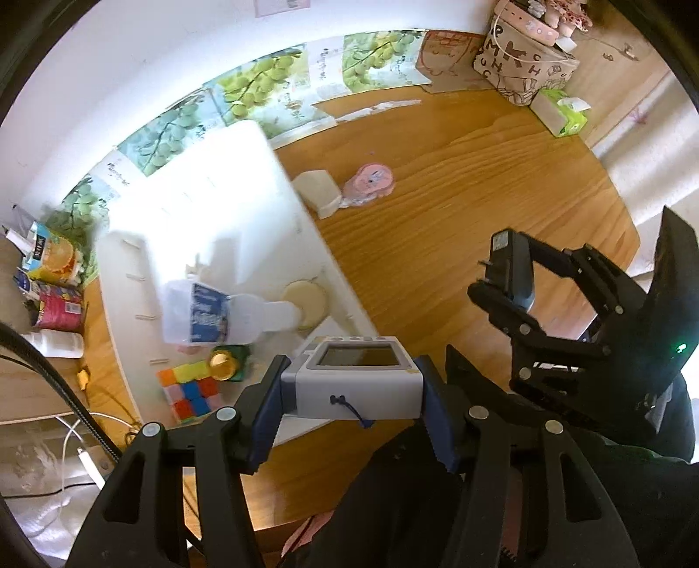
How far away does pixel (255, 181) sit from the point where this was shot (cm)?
29.8 centimeters.
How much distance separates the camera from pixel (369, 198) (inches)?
11.5 inches.
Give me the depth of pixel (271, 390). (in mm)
94 millimeters.
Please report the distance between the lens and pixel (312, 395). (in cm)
10.0 centimeters.
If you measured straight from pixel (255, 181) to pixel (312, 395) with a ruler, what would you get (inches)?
11.3 inches.
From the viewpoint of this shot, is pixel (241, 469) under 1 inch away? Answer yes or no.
No.
